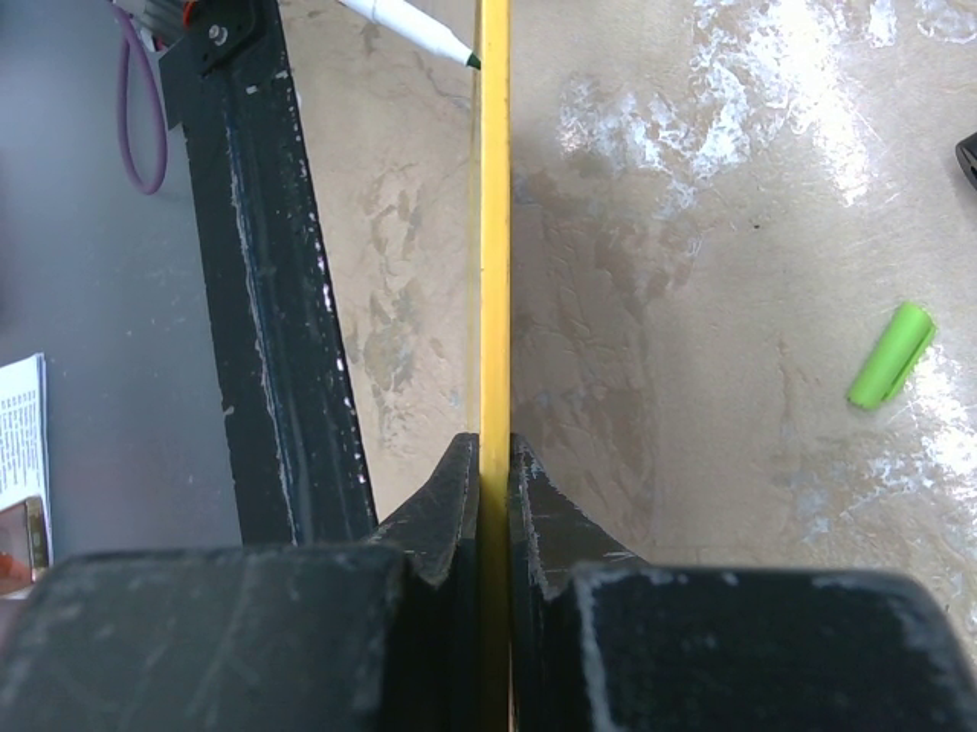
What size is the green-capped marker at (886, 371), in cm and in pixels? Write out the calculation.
True size ~ 4.1 cm
Endpoints: (865, 407), (922, 310)
Apparent size = sqrt((922 - 865)**2 + (407 - 310)**2) = 113 px
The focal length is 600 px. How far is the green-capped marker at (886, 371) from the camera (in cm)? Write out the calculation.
Depth = focal length * true size / apparent size = 600 * 4.1 / 113 = 21.8 cm
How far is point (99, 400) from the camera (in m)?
0.497
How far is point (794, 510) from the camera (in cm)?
24.5
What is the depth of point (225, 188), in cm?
43.4
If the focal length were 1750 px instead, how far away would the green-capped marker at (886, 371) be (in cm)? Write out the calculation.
Depth = focal length * true size / apparent size = 1750 * 4.1 / 113 = 63.5 cm
